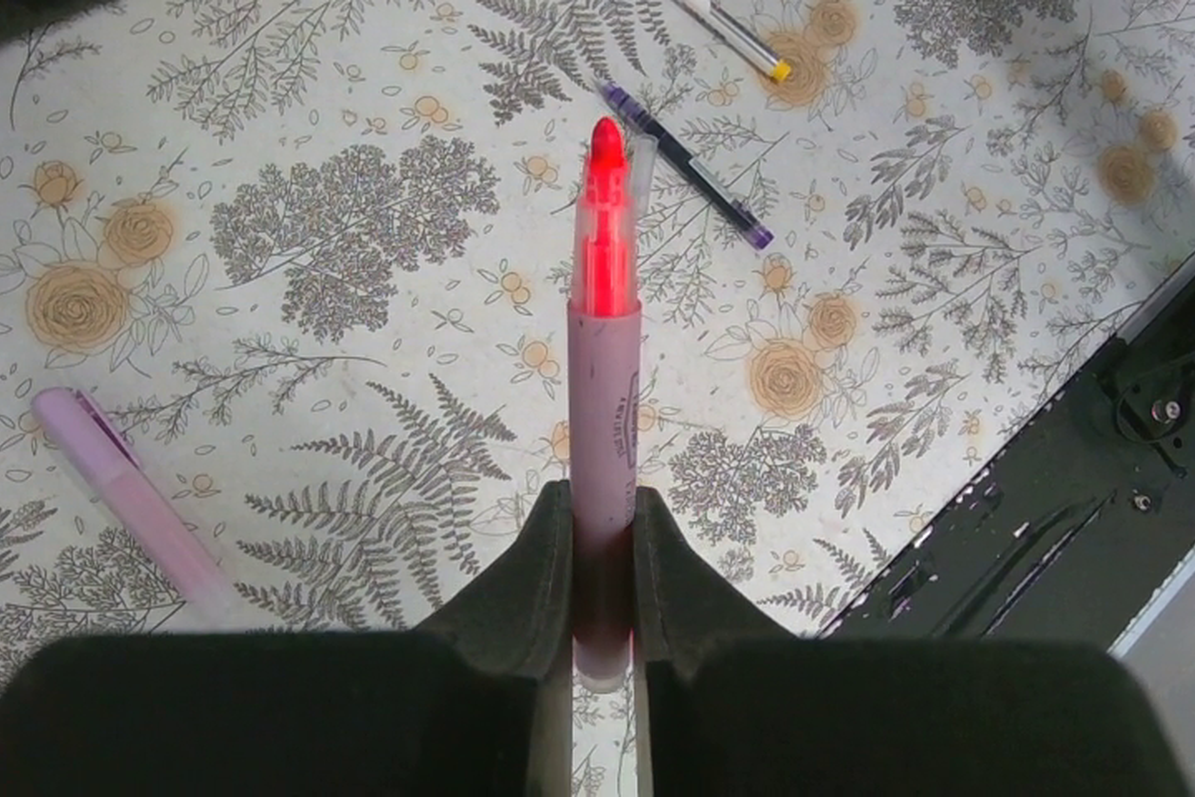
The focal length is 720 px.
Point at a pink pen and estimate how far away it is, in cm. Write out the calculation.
Position in the image: (72, 419)
Opposite edges: (47, 391), (225, 608)
Size in the image = √((225 - 47)² + (608 - 391)²) = 281 px
Actual size ≈ 11.2 cm
Distance = focal length · actual size / size in the image = 720 · 11.2 / 281 = 28.7 cm
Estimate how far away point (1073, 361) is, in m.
0.404
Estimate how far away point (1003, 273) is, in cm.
40.1
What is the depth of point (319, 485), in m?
0.316
